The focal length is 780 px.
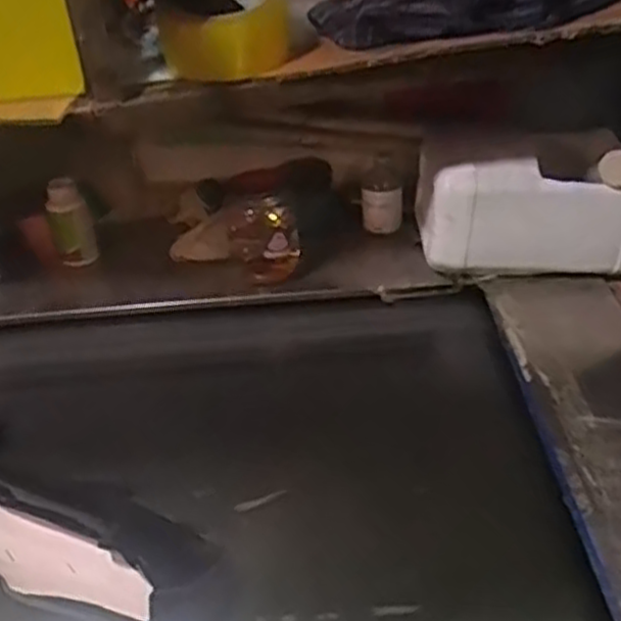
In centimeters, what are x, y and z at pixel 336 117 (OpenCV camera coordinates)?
(3.2, -24.0, 98.8)

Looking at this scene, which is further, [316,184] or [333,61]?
[316,184]

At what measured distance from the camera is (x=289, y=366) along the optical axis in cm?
87.1

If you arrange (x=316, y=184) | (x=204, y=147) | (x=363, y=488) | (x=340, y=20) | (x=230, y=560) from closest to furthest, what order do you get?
(x=230, y=560)
(x=363, y=488)
(x=340, y=20)
(x=316, y=184)
(x=204, y=147)

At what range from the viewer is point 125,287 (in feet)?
3.288

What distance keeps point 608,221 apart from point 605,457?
30.7 centimetres

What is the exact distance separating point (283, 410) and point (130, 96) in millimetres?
344

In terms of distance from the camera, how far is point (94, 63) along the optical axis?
766 millimetres

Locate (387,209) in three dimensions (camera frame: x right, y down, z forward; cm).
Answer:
(9.9, -13.0, 102.5)

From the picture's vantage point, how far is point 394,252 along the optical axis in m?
0.996

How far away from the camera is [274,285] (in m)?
0.945

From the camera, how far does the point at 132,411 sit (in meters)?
0.836

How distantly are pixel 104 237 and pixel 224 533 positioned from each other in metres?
0.595

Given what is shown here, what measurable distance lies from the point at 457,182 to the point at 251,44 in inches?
10.23

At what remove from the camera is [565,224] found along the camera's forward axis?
0.867m

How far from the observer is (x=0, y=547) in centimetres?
60.7

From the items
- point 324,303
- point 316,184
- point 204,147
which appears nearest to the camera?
point 324,303

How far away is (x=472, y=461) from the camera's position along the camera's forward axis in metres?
0.710

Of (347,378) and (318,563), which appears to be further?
(347,378)

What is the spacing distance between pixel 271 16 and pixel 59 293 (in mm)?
477

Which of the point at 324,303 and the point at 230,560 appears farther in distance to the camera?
the point at 324,303

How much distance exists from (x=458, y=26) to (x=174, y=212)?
1.568 ft

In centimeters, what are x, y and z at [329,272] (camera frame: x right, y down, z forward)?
(2.3, -4.6, 95.7)
